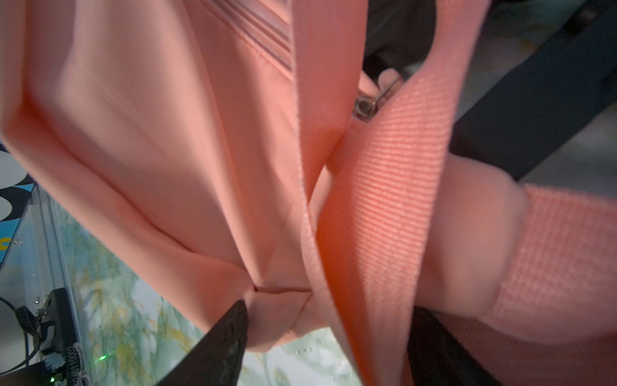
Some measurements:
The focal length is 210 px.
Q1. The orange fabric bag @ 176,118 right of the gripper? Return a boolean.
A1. false

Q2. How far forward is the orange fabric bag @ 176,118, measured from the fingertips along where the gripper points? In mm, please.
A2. 59 millimetres

